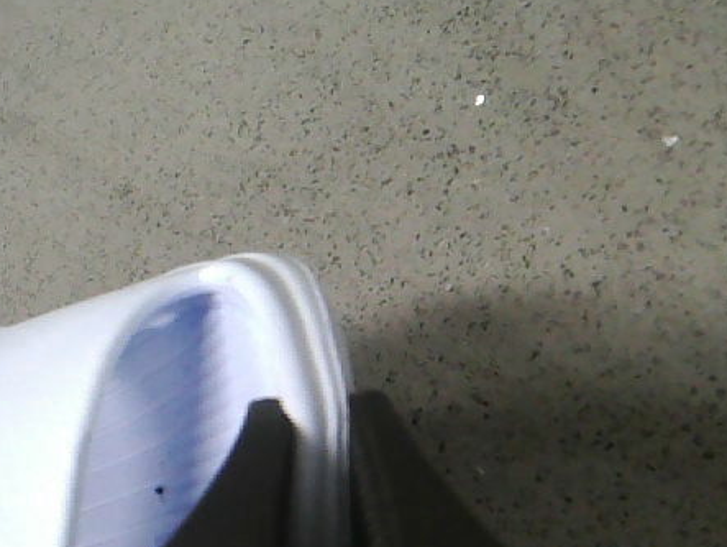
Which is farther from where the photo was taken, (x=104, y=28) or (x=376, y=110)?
(x=104, y=28)

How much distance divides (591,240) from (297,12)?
0.678ft

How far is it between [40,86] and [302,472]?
491mm

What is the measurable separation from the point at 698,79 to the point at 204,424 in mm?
194

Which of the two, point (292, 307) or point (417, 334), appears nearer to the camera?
point (292, 307)

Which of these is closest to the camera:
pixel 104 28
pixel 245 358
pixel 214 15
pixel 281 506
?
pixel 281 506

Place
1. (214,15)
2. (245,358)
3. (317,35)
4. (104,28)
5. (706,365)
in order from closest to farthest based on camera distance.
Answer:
(245,358), (706,365), (317,35), (214,15), (104,28)

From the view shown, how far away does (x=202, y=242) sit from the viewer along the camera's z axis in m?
0.37

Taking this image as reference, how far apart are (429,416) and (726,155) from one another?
0.400 feet

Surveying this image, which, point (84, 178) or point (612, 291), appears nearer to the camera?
point (612, 291)

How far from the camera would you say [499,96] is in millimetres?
304

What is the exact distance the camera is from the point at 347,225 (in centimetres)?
32.1

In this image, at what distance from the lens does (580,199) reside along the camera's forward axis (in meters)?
0.27

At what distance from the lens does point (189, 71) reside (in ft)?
1.40

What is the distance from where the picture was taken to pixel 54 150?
0.47 meters

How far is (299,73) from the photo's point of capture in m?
0.38

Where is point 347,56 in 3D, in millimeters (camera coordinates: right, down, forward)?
(-7, -98, 360)

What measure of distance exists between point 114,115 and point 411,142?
0.21 m

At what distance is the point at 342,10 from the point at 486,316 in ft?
0.59

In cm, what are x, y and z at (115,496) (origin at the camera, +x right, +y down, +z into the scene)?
(-5.0, 4.5, 16.3)

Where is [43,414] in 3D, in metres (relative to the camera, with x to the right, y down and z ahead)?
(-0.057, 0.025, 0.142)

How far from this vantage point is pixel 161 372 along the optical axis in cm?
16.3

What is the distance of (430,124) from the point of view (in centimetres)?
31.7
